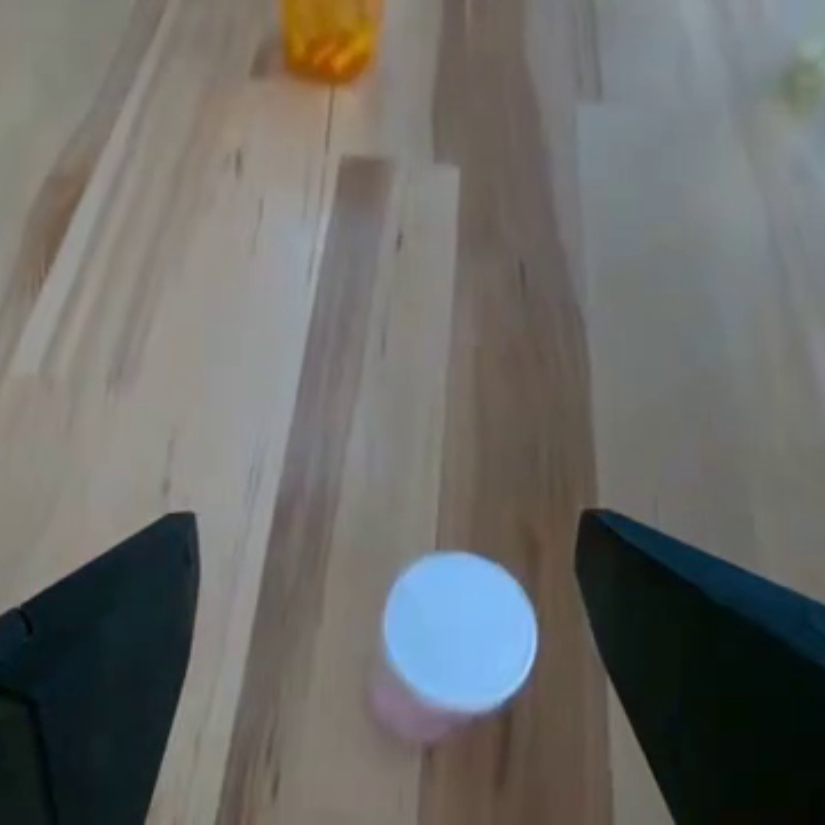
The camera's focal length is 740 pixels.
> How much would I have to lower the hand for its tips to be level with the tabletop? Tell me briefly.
I'd estimate 81 mm.
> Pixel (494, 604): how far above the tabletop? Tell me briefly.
Its height is 61 mm.
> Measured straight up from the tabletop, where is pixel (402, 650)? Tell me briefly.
Its height is 60 mm.
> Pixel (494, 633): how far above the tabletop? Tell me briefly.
Its height is 61 mm.
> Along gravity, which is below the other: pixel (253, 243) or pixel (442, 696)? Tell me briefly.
It's pixel (253, 243).
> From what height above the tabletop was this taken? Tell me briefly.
The camera is at 184 mm.
